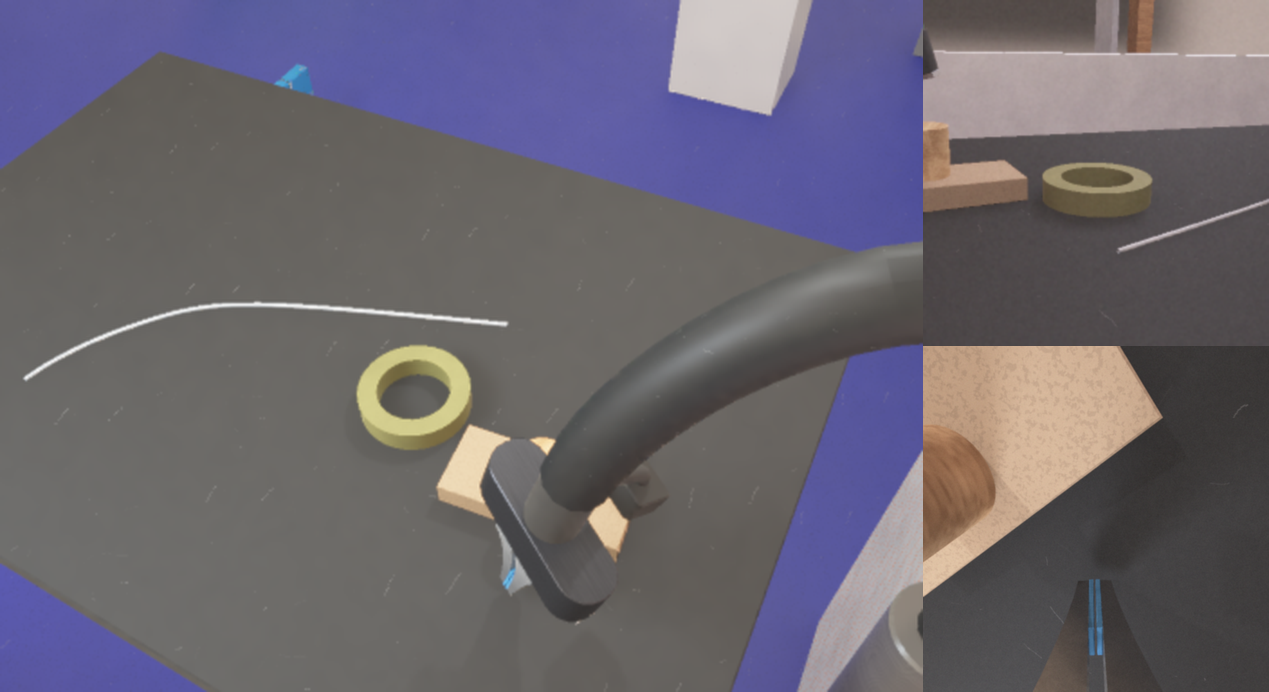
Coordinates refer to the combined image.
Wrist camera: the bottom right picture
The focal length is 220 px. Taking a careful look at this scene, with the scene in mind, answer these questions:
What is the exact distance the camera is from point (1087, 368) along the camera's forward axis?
6.5cm

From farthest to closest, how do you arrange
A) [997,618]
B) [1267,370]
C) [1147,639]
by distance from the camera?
1. [997,618]
2. [1147,639]
3. [1267,370]

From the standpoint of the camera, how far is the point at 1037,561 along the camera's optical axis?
0.451 feet

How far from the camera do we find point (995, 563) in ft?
0.48

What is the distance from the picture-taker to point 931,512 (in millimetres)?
62

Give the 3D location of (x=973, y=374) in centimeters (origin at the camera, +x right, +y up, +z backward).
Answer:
(-4.0, 4.7, -7.1)

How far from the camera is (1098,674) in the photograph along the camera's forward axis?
0.604 feet

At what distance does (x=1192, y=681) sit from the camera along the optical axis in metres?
0.17

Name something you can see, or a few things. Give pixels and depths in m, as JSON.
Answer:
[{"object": "box", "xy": [1030, 425], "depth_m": 0.076}]

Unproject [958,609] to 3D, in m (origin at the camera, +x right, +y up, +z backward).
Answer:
(-0.112, -0.073, -0.178)

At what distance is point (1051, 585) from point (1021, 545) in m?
0.03

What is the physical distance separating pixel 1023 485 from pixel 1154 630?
0.416 ft

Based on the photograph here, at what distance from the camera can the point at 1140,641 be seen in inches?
6.08

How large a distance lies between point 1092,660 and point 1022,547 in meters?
0.11

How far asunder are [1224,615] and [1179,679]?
0.08 m

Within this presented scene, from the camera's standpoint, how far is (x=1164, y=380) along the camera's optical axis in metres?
0.08

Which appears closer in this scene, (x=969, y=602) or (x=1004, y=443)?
(x=1004, y=443)

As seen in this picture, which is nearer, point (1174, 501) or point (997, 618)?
point (1174, 501)
